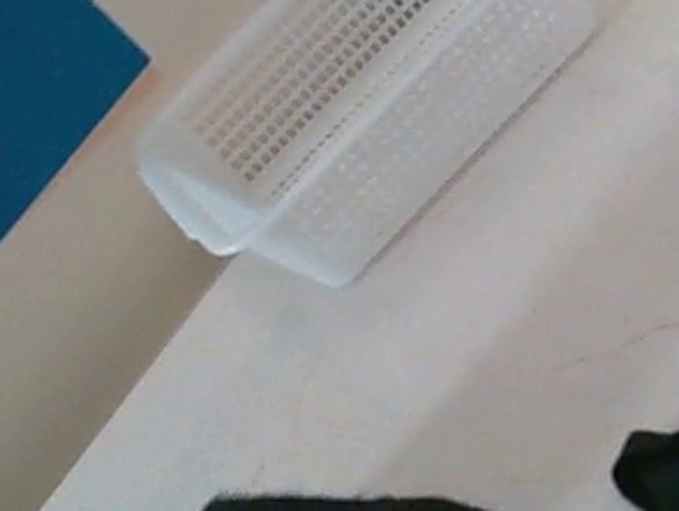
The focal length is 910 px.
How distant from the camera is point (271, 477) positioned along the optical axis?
57.8cm

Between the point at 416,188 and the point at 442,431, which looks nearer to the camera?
the point at 442,431

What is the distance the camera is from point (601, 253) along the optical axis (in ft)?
1.702

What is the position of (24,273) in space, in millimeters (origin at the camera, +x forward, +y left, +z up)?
(762, 247, -16)

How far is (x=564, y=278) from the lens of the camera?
526mm

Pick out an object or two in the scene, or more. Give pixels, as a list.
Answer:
- white mesh basket (382, 49)

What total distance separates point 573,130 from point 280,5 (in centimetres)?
29.1

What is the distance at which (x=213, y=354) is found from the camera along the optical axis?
0.705 m

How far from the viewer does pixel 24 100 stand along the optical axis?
2.431 ft

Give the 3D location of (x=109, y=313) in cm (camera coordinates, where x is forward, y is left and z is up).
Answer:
(80.6, 19.3, -5.0)

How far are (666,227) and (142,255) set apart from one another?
47.3 cm

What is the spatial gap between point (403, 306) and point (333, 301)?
0.225 feet

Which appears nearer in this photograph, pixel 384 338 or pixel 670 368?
pixel 670 368

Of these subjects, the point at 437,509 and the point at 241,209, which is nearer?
the point at 437,509

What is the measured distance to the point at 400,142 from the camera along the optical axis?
1.941 ft

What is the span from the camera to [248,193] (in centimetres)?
79.6

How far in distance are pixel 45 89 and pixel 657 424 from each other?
54.1 cm

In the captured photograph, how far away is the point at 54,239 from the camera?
77.1 cm
